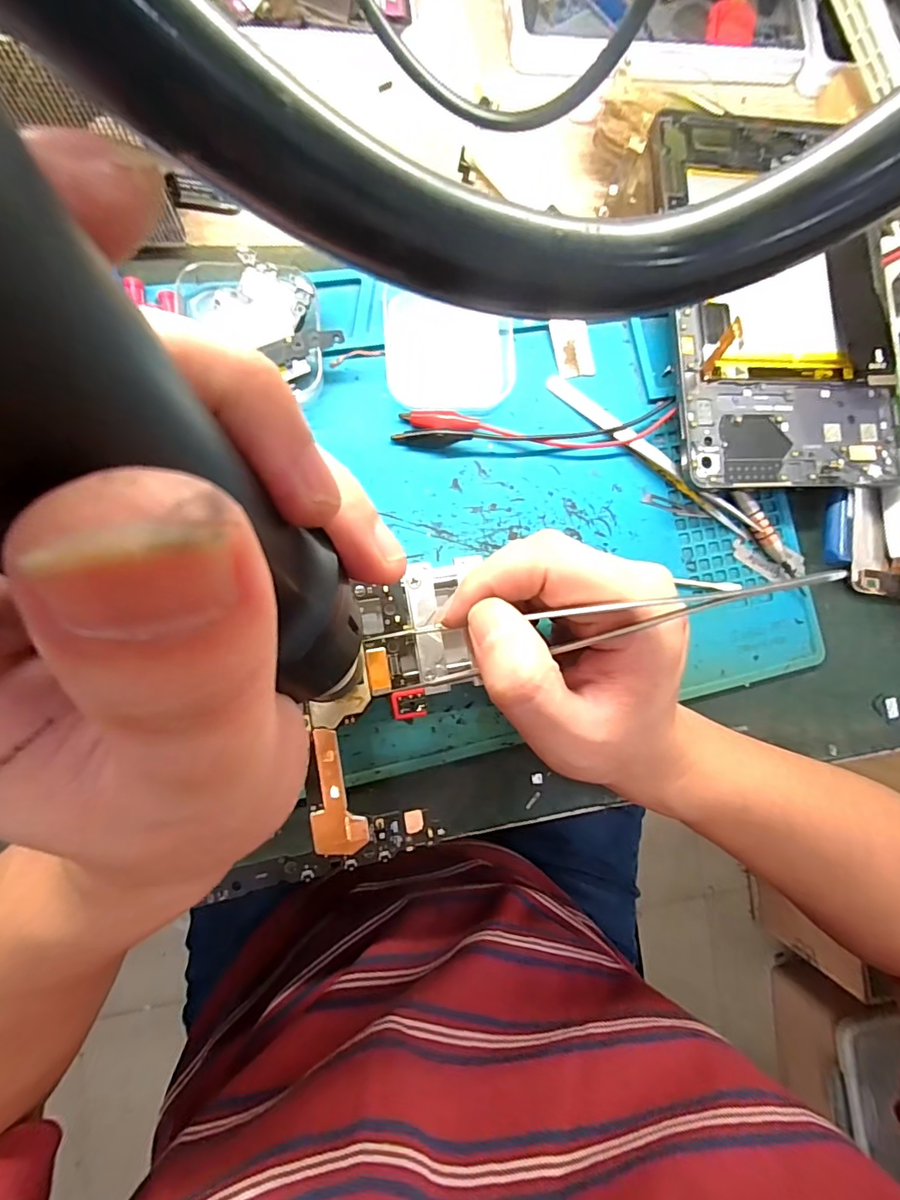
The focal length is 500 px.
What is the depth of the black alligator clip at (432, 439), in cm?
25.1
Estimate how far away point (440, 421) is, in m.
0.249
